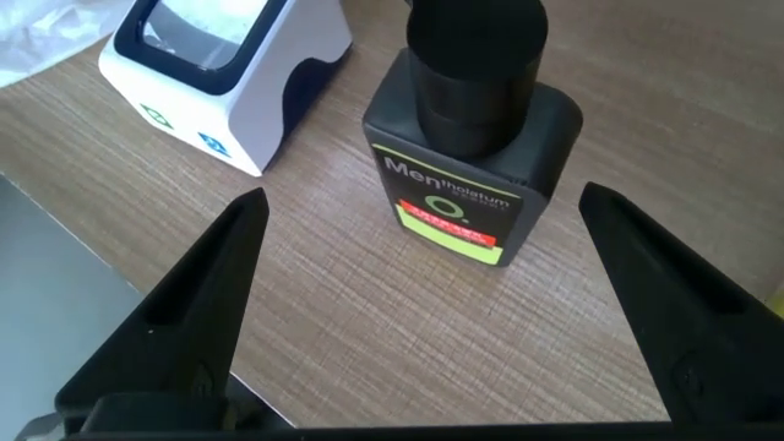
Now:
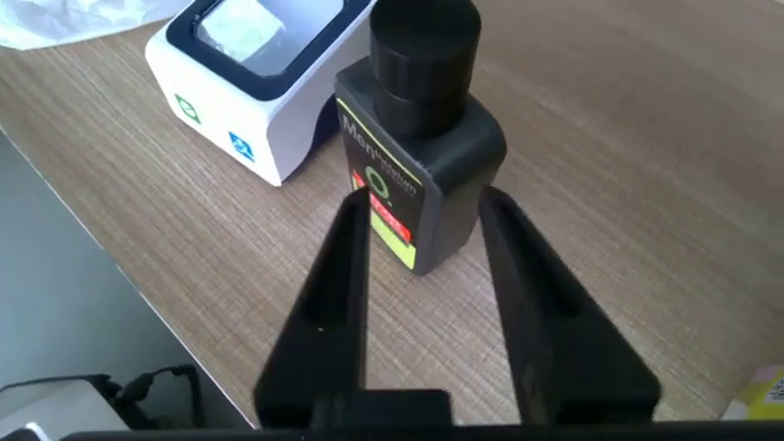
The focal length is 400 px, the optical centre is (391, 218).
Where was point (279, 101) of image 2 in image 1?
[234, 92]
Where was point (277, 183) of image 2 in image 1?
[257, 173]
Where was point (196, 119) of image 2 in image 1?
[168, 125]
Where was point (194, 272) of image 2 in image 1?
hidden
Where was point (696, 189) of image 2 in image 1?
[702, 95]
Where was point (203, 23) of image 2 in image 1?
[148, 27]
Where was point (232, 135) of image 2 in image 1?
[201, 135]
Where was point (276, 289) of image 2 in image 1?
[275, 278]
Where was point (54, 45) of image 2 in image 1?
[26, 78]
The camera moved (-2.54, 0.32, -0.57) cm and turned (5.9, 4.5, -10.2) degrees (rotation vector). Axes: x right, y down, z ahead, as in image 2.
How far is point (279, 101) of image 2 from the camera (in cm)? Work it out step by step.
Match in image 1: (234, 92)
Lens distortion: small
With the camera's turn undone = (234, 92) rotated by (-5.9, -4.5, 10.2) degrees = (224, 104)
Shift in x = 224 - 279 = -55 px
Pixels from centre = 224 - 391 = -167 px
Depth = (focal length * move right - pixels from centre * move ahead) / shift = (400 * (-2.54) - (-167) * (-0.57)) / (-55) = (-1016 - 95.19) / (-55) = -1111.19 / (-55) = 20.2 cm
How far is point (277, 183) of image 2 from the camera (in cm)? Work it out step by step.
Match in image 1: (257, 173)
Lens distortion: small
With the camera's turn undone = (257, 173) rotated by (-5.9, -4.5, 10.2) degrees = (229, 187)
Shift in x = 229 - 277 = -48 px
Pixels from centre = 229 - 391 = -162 px
Depth = (focal length * move right - pixels from centre * move ahead) / shift = (400 * (-2.54) - (-162) * (-0.57)) / (-48) = (-1016 - 92.34) / (-48) = -1108.34 / (-48) = 23.1 cm
